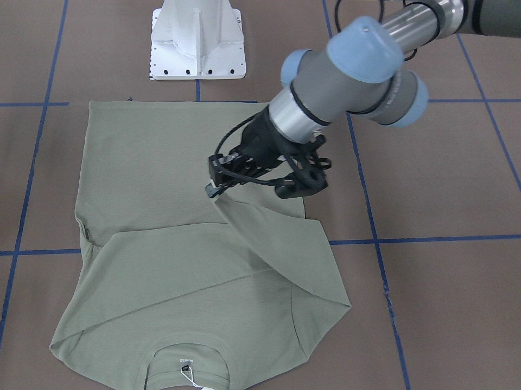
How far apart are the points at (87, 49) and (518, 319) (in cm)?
125.0
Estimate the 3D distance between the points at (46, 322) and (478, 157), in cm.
109.3
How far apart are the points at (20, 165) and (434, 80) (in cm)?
113.1
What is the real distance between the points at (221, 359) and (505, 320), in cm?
60.7
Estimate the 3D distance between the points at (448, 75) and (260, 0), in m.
0.60
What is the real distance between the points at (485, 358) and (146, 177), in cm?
81.9
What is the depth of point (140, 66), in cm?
104.0
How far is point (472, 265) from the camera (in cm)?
84.5
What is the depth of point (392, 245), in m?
0.85
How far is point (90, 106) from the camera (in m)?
0.96
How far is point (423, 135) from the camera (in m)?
0.99
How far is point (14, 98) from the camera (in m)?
0.97
